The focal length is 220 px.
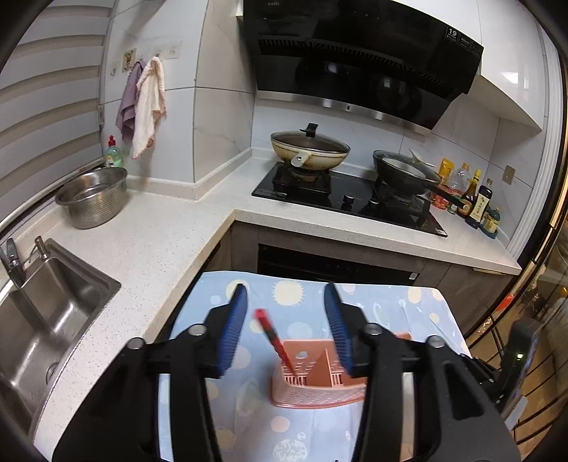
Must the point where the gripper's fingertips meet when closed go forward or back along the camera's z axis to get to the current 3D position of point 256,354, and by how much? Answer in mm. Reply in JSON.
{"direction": "forward", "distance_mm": 212}

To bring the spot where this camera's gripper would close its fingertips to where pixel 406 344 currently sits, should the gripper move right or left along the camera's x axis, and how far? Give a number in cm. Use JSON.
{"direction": "right", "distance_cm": 5.0}

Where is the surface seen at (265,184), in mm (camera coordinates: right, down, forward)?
(-74, -170, 803)

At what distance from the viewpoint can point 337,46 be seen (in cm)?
55.5

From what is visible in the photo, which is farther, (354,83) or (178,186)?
(354,83)

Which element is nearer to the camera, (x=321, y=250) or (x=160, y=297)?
(x=160, y=297)

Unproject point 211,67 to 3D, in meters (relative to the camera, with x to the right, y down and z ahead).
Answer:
(-0.227, -0.503, 0.509)

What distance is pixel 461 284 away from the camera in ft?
2.20

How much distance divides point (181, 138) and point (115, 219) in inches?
12.58

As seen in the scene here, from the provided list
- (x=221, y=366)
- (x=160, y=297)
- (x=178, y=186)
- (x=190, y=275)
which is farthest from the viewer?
(x=178, y=186)

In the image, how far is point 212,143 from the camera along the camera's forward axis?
2.265 ft

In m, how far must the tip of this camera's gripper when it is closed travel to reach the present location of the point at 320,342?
0.16

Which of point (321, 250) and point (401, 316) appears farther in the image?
point (321, 250)

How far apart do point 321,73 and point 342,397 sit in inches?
41.35

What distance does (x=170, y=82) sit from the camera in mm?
469

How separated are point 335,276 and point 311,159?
16.39 inches

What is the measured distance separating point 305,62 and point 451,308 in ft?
4.16

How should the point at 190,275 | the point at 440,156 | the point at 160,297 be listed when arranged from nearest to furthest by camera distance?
the point at 160,297 → the point at 190,275 → the point at 440,156

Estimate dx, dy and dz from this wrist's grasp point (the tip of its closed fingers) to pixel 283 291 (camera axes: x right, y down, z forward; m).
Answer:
(-0.003, 0.097, 0.329)

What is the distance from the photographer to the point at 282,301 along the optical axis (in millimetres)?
447

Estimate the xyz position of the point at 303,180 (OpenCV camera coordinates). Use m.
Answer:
(0.075, -0.202, 0.862)

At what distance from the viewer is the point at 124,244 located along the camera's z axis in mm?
440

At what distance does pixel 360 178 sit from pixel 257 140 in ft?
1.91

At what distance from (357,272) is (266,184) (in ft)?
1.50

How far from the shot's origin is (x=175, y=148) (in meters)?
0.58

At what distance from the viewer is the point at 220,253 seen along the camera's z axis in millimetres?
608

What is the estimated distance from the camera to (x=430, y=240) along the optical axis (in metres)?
0.65
